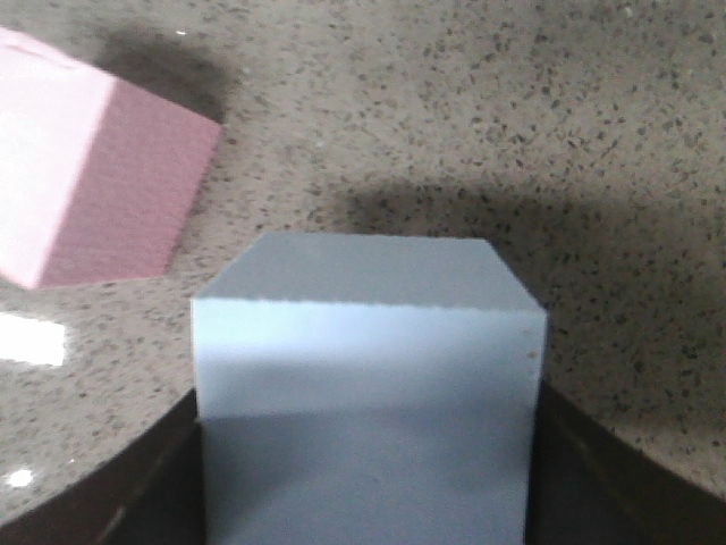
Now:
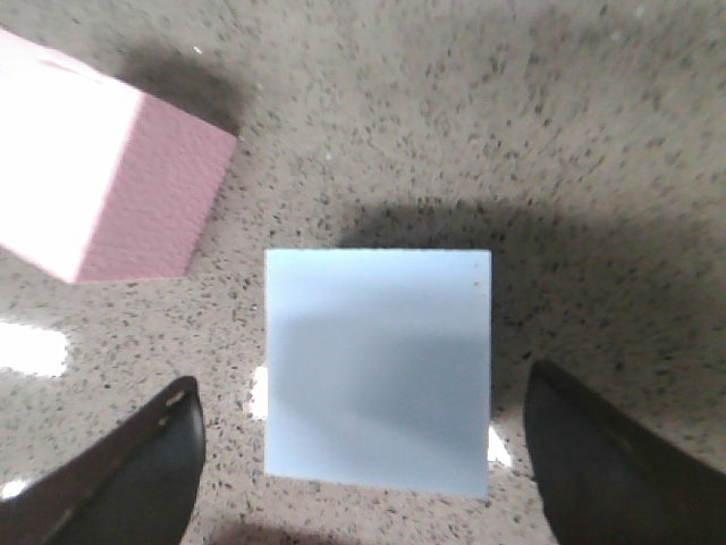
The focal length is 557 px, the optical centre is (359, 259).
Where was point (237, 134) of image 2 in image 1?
[221, 121]
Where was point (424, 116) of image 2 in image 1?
[423, 99]
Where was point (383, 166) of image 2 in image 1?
[379, 153]
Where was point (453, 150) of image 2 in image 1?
[454, 135]
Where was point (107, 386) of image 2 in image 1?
[83, 395]
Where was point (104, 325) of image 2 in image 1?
[80, 329]
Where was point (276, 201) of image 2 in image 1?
[263, 193]
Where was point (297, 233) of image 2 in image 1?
[286, 226]
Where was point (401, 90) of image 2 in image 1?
[397, 72]
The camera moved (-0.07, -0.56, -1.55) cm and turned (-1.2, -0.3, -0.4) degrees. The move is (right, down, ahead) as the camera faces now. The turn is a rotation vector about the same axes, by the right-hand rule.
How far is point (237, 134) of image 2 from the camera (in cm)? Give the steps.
Same point in image 1: (221, 121)
Lens distortion: small
With the camera's turn undone = (221, 121) rotated by (1.2, 0.3, 0.4) degrees = (224, 108)
Shift in y = 108 - 134 = -26 px
Pixels from centre = 108 - 259 = -151 px
Depth = (focal length × move down - pixels from centre × move ahead) / shift = (557 × (-0.56) - (-151) × (-1.55)) / (-26) = (-311.92 - 234.05) / (-26) = -545.97 / (-26) = 21.0 cm
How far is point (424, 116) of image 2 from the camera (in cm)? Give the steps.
Same point in image 1: (423, 99)
Lens distortion: small
With the camera's turn undone = (423, 99) rotated by (1.2, 0.3, 0.4) degrees = (428, 87)
Shift in y = 87 - 116 = -29 px
Pixels from centre = 87 - 259 = -172 px
Depth = (focal length × move down - pixels from centre × move ahead) / shift = (557 × (-0.56) - (-172) × (-1.55)) / (-29) = (-311.92 - 266.6) / (-29) = -578.52 / (-29) = 19.9 cm
